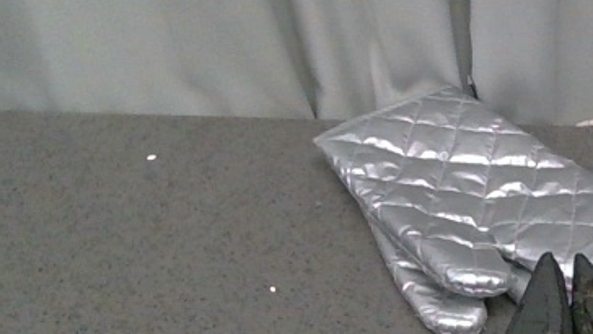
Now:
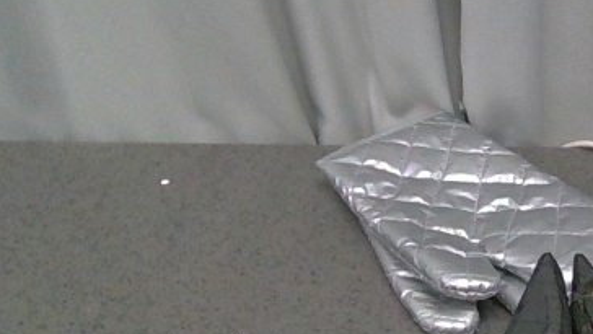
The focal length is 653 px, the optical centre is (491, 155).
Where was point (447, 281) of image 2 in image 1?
[452, 275]
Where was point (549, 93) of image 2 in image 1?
[564, 68]
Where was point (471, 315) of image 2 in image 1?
[478, 312]
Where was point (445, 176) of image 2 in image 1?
[451, 157]
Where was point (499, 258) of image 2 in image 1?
[509, 249]
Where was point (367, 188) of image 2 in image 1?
[367, 169]
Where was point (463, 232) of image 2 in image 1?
[470, 219]
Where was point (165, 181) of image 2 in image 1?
[151, 157]
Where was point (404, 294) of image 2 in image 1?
[406, 286]
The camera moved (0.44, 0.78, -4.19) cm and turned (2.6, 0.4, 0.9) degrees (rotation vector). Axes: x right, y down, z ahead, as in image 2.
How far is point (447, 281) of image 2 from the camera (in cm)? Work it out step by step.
Same point in image 1: (452, 275)
Lens distortion: small
With the camera's turn undone = (452, 275) rotated by (-2.6, -0.4, -0.9) degrees = (449, 307)
Disparity in y = 307 - 281 = 26 px
Pixels from centre = 307 - 155 = 152 px
Depth = (focal length * move down - pixels from centre * move ahead) / disparity = (653 * 0.78 - 152 * (-4.19)) / 26 = (509.34 - (-636.88)) / 26 = 1146.22 / 26 = 44.1 cm
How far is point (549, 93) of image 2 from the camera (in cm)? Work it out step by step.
Same point in image 1: (564, 68)
Lens distortion: small
With the camera's turn undone = (564, 68) rotated by (-2.6, -0.4, -0.9) degrees = (558, 97)
Disparity in x = 558 - 549 = 9 px, too small to triangulate
Estimated depth ≈ 64.6 cm
